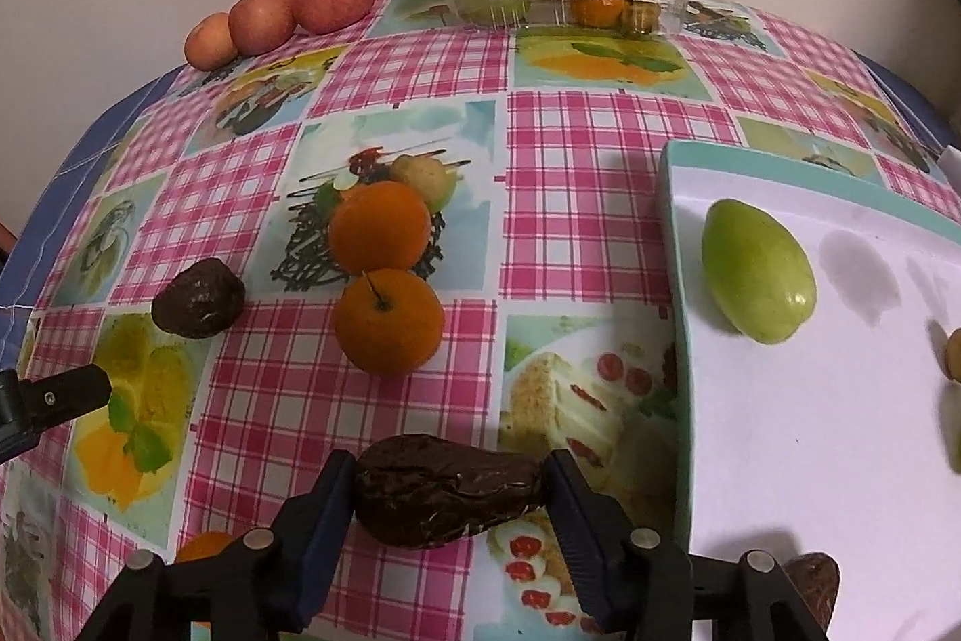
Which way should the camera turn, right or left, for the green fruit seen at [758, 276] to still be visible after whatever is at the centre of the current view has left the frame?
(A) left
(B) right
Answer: (B)
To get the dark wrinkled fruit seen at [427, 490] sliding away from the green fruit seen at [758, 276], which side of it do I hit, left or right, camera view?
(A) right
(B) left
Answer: (A)
